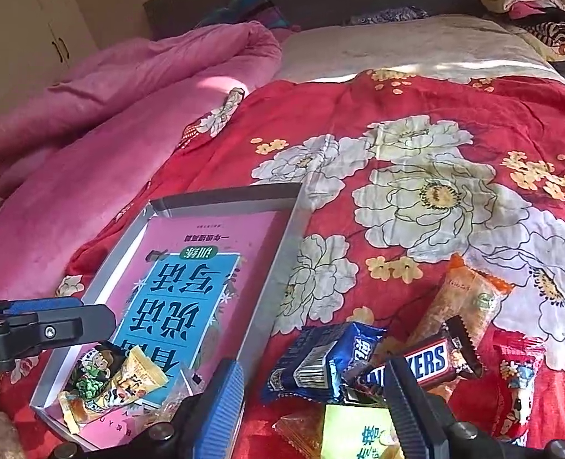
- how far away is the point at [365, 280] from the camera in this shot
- About 0.263 m from the camera.
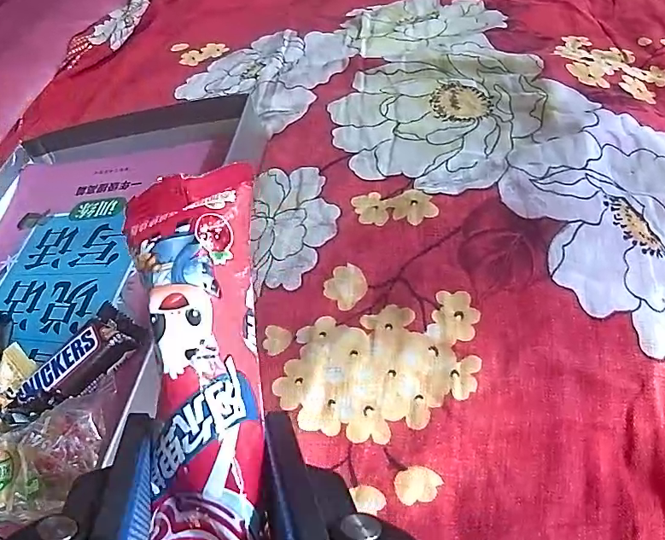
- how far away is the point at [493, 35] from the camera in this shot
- About 0.369 m from the camera.
